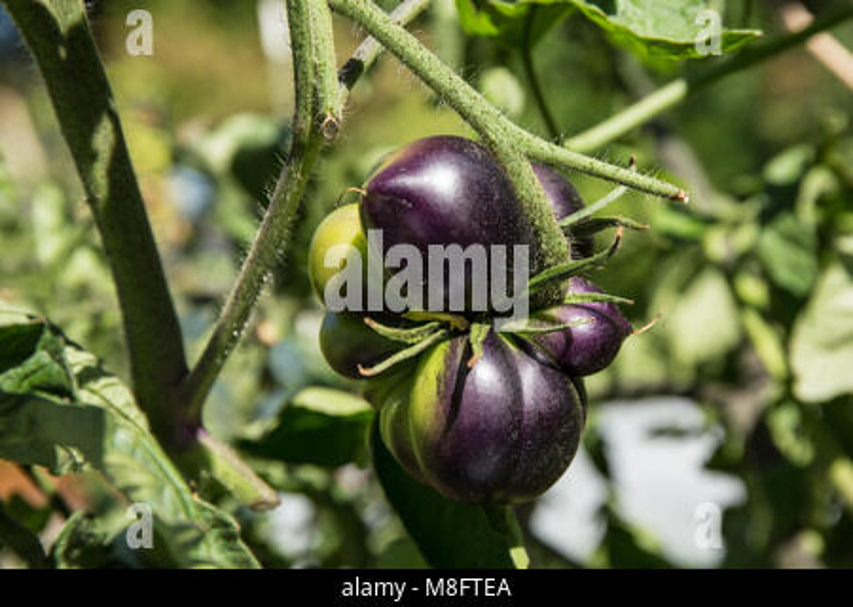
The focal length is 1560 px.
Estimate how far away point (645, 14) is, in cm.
44.6
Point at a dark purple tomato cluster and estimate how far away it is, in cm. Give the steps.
Location: (469, 372)
Edge pixels: (416, 145), (518, 501)
Span in the image = sqrt((518 - 416)^2 + (501 - 145)^2) = 370 px
Physical span: about 8.7 cm
Depth = focal length * physical span / span in the image = 1560 * 8.7 / 370 = 36.7 cm
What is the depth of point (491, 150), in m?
0.355
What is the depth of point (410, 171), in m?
0.352
